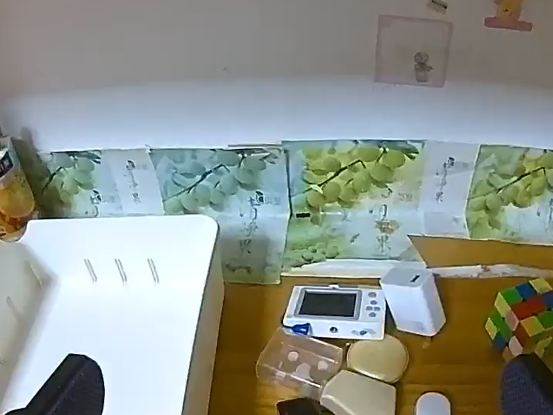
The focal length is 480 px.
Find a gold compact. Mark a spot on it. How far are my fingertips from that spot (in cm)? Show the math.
Where the fingertips would meet: at (293, 341), depth ≈ 13.1 cm
Gold compact: at (377, 360), depth ≈ 40.9 cm
Ahead = object depth - fingertip depth = 40.9 - 13.1 = 27.8 cm
Right of the fingertips ≈ 7.5 cm
Down from the fingertips ≈ 9.3 cm
Straight-line distance = √(ahead² + right² + down²) = √(27.8² + 7.5² + 9.3²) = 30.3 cm
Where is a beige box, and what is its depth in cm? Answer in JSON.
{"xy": [360, 403], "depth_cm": 36.8}
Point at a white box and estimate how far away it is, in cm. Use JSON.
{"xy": [412, 297], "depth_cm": 41.5}
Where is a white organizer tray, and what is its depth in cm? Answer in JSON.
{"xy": [173, 324], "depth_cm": 46.8}
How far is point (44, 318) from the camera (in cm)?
47.7
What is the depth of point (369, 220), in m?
0.576
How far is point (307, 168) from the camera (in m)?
0.548
